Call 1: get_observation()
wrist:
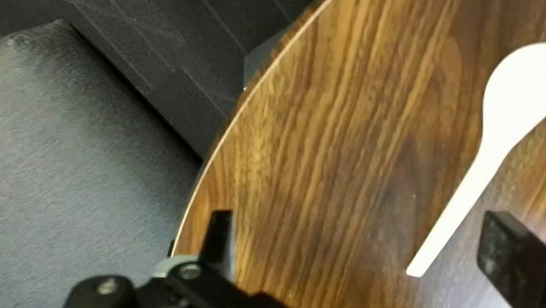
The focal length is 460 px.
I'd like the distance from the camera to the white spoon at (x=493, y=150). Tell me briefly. 240 mm from the camera.
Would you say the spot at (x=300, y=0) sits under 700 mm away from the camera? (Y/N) N
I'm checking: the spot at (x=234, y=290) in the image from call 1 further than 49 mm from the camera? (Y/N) Y
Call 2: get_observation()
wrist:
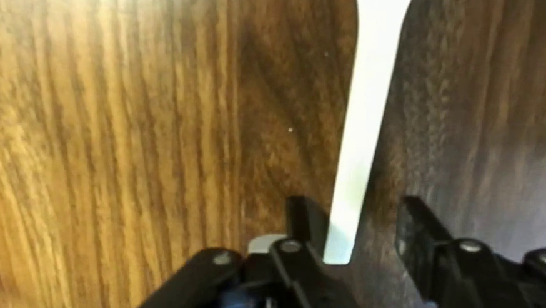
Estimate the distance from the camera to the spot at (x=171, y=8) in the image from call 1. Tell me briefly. About 1221 mm.
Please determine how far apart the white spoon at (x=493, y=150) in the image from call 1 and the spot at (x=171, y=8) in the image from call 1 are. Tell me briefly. Roughly 1118 mm.
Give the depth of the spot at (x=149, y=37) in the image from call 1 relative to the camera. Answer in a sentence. The spot at (x=149, y=37) in the image from call 1 sits about 1252 mm away.
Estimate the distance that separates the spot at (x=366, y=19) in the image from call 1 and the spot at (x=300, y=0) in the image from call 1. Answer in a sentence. My estimate is 1067 mm.
